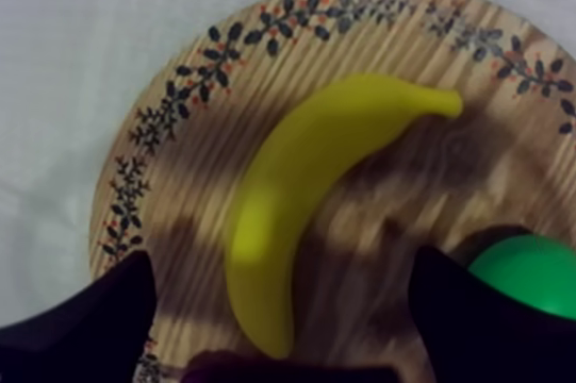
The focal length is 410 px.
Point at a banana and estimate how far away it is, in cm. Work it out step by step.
Location: (315, 185)
Opposite edges: (232, 309), (397, 79)
Size in the image = sqrt((397 - 232)**2 + (309 - 79)**2) = 283 px
True size ~ 12.9 cm
Depth = focal length * true size / size in the image = 410 * 12.9 / 283 = 18.7 cm
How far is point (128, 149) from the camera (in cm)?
20.4
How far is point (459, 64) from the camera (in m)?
0.175
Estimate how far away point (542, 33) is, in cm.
16.1
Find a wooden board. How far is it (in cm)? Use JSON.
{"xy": [186, 78], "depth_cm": 19.5}
